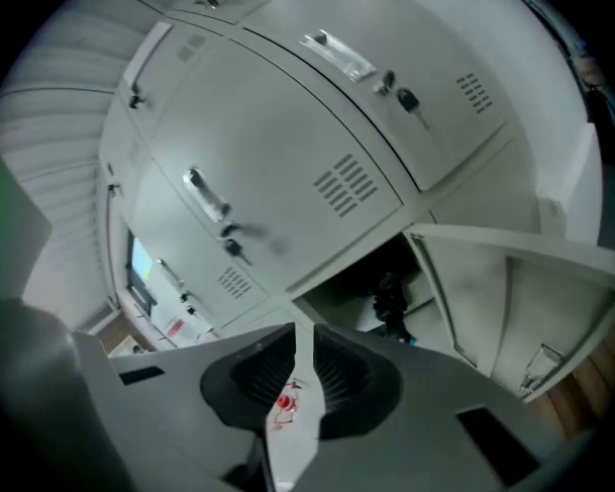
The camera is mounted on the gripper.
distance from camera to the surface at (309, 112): 7.5 inches
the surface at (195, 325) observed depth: 46.4 inches
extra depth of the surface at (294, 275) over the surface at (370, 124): 4.3 inches
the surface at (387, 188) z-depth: 8.5 inches
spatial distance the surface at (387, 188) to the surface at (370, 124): 4.0 inches
